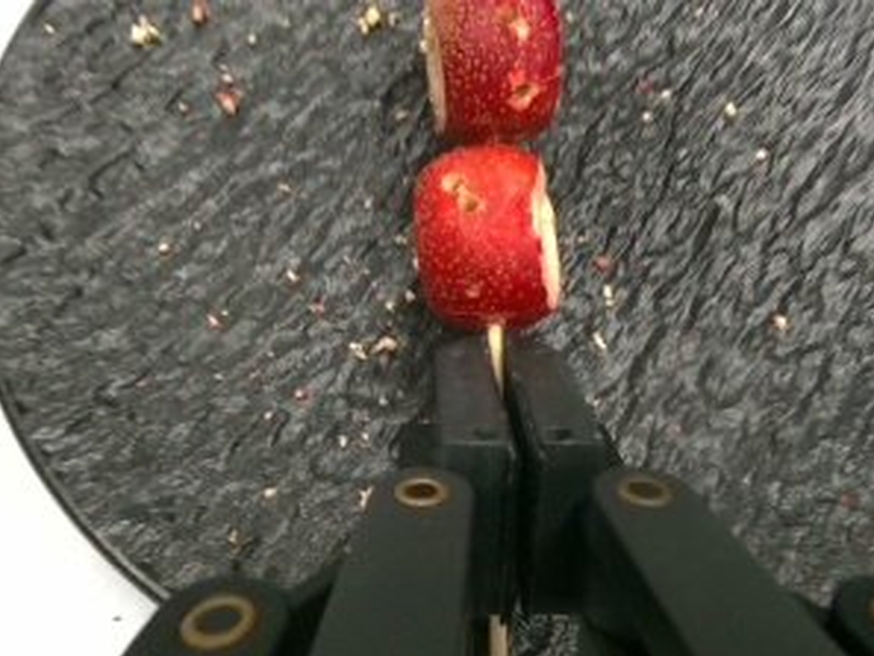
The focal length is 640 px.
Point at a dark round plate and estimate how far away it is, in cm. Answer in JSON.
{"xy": [189, 257], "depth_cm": 12.7}
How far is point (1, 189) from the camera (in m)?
0.118
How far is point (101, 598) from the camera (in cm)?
11.8
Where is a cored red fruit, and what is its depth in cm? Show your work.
Position in the image: (484, 213)
Edges: (478, 145), (492, 324)
Apparent span = √((492 − 478)² + (324 − 145)²) = 180 px
Physical span ≈ 2.7 cm
Depth = focal length × physical span ÷ apparent span = 640 × 2.7 ÷ 180 = 9.6 cm
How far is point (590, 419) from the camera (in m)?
0.081
